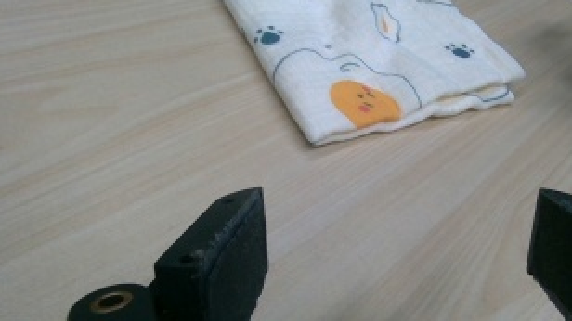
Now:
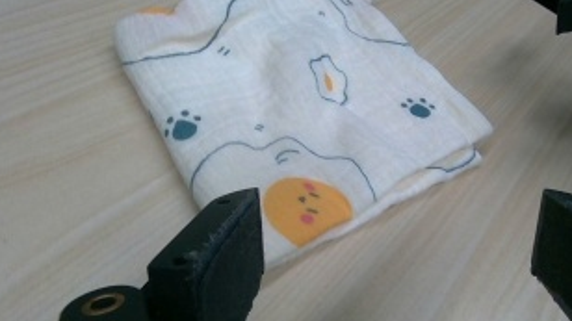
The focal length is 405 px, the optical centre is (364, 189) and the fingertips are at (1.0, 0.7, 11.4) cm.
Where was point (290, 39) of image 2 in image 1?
out of view
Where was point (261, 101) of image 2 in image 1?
[330, 30]
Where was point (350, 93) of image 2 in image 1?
[402, 35]
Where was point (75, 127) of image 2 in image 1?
[185, 34]
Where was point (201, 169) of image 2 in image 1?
[283, 63]
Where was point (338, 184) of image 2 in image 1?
[390, 92]
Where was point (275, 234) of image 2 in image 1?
[339, 113]
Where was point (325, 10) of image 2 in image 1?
out of view
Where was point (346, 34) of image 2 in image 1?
out of view
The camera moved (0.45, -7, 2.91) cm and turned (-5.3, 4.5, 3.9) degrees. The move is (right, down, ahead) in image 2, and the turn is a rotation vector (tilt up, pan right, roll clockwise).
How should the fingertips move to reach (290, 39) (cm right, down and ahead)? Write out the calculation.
Same point in image 1: out of view, so can't triangulate
Depth ~ 21.5 cm
Right of the camera = (x - centre x) * depth / focal length = (290 - 364) * 21.5 / 405 = -3.9 cm
Down from the camera = (y - centre y) * depth / focal length = (39 - 189) * 21.5 / 405 = -8.0 cm
Offset = (right, down, depth) - fingertips = (-3.9, -8.0, 21.5) - (1.0, 0.7, 11.4) = (-4.9, -8.7, 10.1) cm
Between the fingers? no
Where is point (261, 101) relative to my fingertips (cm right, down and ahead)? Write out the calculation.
Same point in image 1: (330, 30)
Lens distortion: small
Without the rotation = (330, 30) rotated by (5.3, -4.5, -3.9) degrees = (283, -13)
Parallax in y = -13 - 101 = -114 px
Pixels from centre = -13 - 189 = -202 px
Depth = (focal length * move down - pixels from centre * move ahead) / parallax = (405 * (-7) - (-202) * 2.91) / (-114) = (-2835 - (-587.82)) / (-114) = -2247.18 / (-114) = 19.7 cm
Right of the camera = (x - centre x) * depth / focal length = (261 - 364) * 19.7 / 405 = -5.0 cm
Down from the camera = (y - centre y) * depth / focal length = (101 - 189) * 19.7 / 405 = -4.3 cm
Offset = (right, down, depth) - fingertips = (-5.0, -4.3, 19.7) - (1.0, 0.7, 11.4) = (-6.0, -5.0, 8.3) cm
Between the fingers? no
